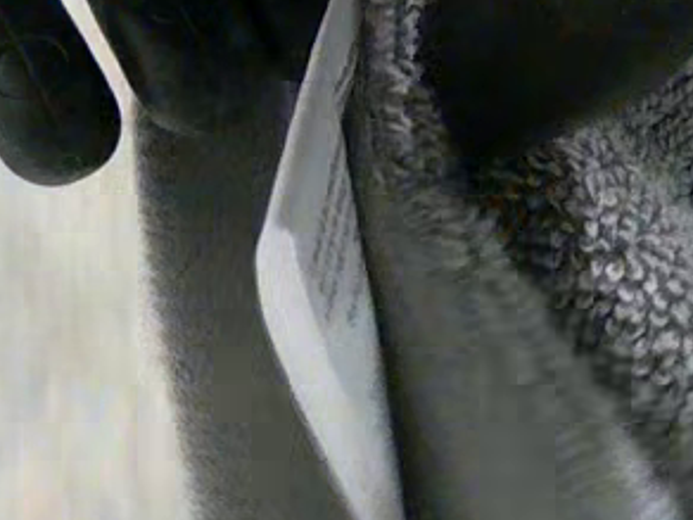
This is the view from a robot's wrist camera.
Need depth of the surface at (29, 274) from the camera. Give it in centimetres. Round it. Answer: Its depth is about 59 centimetres.
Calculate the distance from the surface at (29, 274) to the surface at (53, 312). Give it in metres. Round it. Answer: Approximately 0.03 metres.
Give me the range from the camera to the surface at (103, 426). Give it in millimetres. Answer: Approximately 603 millimetres.
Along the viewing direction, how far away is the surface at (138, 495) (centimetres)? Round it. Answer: That's 61 centimetres.
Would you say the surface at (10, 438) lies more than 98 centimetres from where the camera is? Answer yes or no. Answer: no
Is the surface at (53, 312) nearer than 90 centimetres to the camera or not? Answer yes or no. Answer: yes
